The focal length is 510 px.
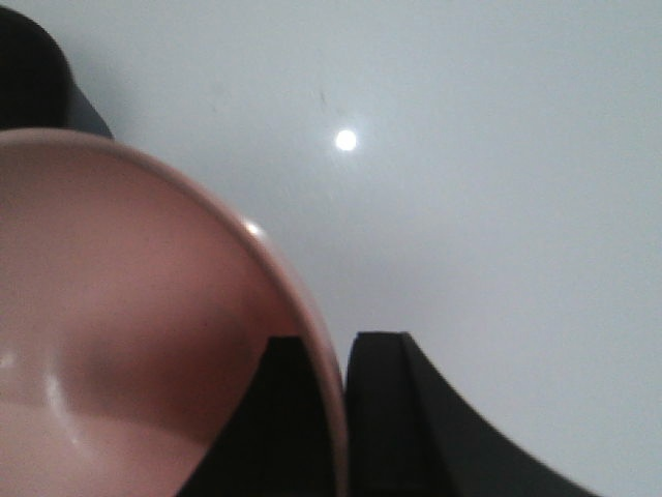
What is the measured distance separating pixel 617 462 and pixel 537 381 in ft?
0.186

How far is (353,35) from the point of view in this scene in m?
0.374

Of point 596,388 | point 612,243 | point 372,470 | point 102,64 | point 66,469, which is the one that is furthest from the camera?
point 102,64

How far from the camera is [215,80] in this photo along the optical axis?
1.191 ft

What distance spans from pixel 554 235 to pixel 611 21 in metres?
0.176

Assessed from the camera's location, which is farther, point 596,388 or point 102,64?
point 102,64

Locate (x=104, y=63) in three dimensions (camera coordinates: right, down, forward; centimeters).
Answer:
(-16.0, -12.4, 36.8)

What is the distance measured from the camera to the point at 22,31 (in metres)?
0.287

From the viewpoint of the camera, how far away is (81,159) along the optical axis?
4.89 inches

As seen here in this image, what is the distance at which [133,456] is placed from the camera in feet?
0.510

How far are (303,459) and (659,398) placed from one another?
0.945ft

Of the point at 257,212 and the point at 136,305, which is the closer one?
the point at 136,305

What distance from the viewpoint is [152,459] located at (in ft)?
0.509

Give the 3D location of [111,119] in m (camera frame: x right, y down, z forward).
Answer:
(-0.149, -0.080, 0.353)

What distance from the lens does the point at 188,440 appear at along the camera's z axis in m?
0.156

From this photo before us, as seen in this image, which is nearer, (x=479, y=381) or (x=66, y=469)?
(x=66, y=469)

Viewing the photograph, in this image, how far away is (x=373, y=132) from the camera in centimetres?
34.8

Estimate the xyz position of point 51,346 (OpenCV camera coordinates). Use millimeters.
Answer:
(-84, 33, 156)

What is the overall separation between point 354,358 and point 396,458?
30 mm

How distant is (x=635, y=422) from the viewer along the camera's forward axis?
0.285 m

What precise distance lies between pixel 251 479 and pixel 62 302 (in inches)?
4.06

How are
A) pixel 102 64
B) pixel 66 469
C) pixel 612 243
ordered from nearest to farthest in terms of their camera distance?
pixel 66 469, pixel 612 243, pixel 102 64

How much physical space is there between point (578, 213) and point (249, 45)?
10.01 inches
